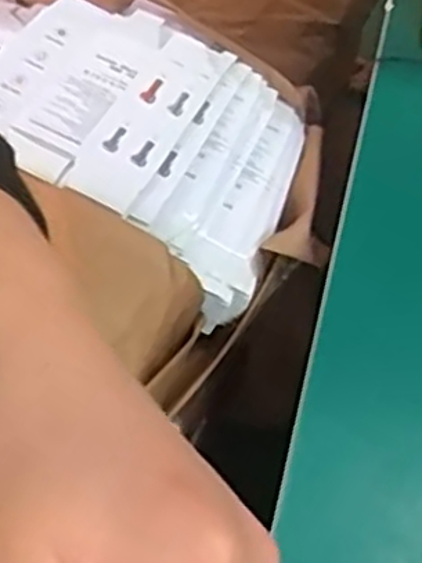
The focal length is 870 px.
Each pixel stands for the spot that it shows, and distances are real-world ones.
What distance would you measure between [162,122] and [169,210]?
0.297 ft

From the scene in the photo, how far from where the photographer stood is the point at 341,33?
134.8 cm

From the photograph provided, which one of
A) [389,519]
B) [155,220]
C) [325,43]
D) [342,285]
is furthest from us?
[325,43]

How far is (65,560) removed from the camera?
197 mm

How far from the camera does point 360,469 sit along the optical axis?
25.05 inches

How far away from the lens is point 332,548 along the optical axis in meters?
0.59

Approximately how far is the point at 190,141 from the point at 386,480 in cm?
35.9

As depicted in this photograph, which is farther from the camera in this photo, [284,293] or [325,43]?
[325,43]

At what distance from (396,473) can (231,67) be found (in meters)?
0.44

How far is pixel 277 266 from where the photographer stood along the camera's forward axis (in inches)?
31.88

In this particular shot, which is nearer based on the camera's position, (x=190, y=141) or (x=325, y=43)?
(x=190, y=141)

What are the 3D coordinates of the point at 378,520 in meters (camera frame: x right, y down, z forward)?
(0.113, 0.160, 0.601)

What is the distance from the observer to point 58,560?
0.647ft

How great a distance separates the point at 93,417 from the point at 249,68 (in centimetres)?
71.0

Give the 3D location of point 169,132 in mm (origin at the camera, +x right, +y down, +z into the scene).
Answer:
(-39, -140, 803)

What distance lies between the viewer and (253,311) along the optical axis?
0.83 meters

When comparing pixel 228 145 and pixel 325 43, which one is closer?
pixel 228 145

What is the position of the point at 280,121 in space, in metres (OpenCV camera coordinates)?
(0.070, -0.163, 0.871)

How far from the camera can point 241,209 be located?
0.82 metres

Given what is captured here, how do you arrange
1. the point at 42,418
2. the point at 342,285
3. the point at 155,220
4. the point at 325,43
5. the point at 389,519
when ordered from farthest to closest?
the point at 325,43 > the point at 342,285 > the point at 155,220 > the point at 389,519 > the point at 42,418

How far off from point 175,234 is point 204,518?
0.58 metres

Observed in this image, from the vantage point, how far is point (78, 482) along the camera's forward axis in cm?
20.4

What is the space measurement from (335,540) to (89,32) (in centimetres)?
54.3
